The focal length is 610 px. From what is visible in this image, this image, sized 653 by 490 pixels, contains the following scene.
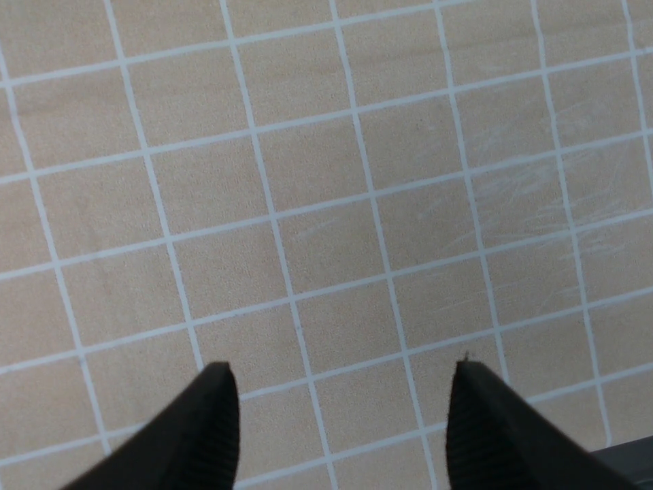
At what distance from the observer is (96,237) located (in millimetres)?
271

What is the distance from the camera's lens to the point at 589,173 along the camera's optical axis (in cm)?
30.7

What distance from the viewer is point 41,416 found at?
0.895 ft

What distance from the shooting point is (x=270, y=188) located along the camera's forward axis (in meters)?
0.28

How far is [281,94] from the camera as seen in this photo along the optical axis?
0.917ft

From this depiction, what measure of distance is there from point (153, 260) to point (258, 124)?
3.05 inches

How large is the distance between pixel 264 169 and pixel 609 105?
174 mm

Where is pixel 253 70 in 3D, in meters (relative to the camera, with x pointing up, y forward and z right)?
(0.078, 0.277, -0.033)

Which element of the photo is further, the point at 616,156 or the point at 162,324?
the point at 616,156

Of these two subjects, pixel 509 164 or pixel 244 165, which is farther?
pixel 509 164

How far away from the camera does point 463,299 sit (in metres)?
0.30

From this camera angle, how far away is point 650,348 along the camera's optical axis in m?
0.32

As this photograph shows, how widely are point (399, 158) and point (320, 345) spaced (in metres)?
0.10

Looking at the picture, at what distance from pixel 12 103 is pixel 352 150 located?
0.482ft

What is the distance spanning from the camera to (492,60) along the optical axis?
29.5 centimetres

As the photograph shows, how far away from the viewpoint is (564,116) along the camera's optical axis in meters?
0.30

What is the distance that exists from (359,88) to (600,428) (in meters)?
0.21

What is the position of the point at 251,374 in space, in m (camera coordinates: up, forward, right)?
(-0.061, 0.287, -0.035)

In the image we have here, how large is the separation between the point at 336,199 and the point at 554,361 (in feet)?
0.46

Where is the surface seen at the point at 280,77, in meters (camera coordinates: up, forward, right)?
(0.076, 0.279, -0.021)
